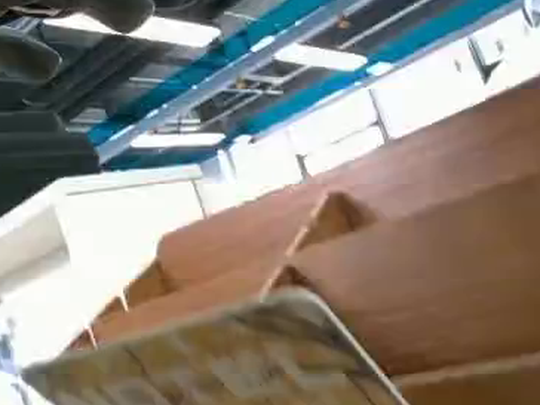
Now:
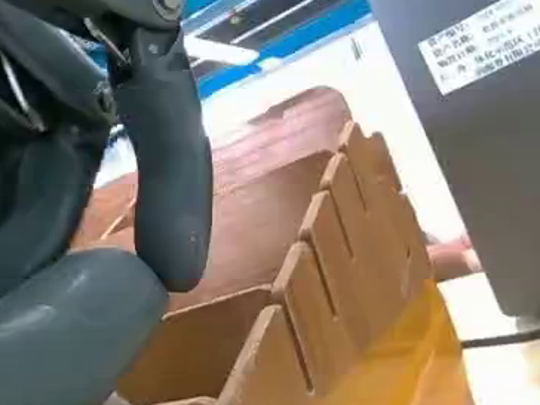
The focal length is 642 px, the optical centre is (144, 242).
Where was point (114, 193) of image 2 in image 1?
[287, 199]
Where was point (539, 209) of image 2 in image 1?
out of view
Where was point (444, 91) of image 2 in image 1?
out of view
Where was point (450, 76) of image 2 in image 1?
out of view
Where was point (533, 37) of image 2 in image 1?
out of view
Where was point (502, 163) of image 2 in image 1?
out of view
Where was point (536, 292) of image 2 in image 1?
out of view
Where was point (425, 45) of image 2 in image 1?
out of view
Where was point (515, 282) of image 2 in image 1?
out of view
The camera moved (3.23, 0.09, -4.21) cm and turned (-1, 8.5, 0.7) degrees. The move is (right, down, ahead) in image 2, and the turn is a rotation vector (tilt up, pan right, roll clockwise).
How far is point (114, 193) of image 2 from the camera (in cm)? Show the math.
In image 1: (287, 199)
Lens distortion: small
Without the rotation = (287, 199) rotated by (1, -8.5, -0.7) degrees = (189, 188)
Disparity in x = 189 - 114 = 75 px
Pixels from centre = 189 - 144 = 45 px
Depth = (focal length * move right - pixels from centre * move ahead) / disparity = (642 * 3.23 - 45 * (-4.21)) / 75 = (2073.66 - (-189.45)) / 75 = 2263.11 / 75 = 30.2 cm
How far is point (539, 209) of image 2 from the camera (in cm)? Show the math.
In image 1: out of view, so can't triangulate
Depth ~ 31.6 cm
